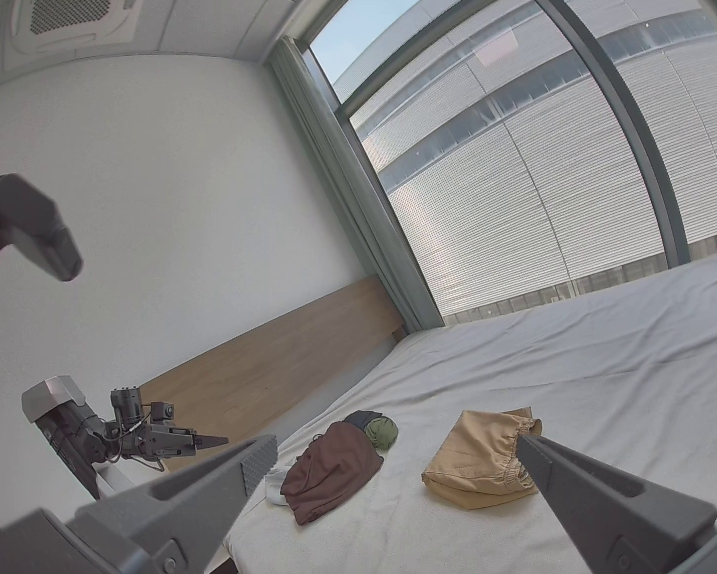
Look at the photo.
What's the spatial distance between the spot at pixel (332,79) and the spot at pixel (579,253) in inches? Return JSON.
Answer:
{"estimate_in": 81.3}
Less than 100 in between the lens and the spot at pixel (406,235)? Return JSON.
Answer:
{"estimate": true}
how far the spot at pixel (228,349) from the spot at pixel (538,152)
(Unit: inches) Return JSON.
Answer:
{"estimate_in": 67.1}
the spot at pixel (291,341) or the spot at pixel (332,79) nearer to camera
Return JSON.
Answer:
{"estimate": "spot at pixel (291,341)"}
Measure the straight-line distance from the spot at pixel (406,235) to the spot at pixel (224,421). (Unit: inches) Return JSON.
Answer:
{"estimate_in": 56.2}
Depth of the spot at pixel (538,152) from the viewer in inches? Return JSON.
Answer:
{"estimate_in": 39.7}
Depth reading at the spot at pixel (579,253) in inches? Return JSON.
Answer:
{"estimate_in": 39.1}
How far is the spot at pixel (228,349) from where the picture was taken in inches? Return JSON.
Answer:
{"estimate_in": 40.7}
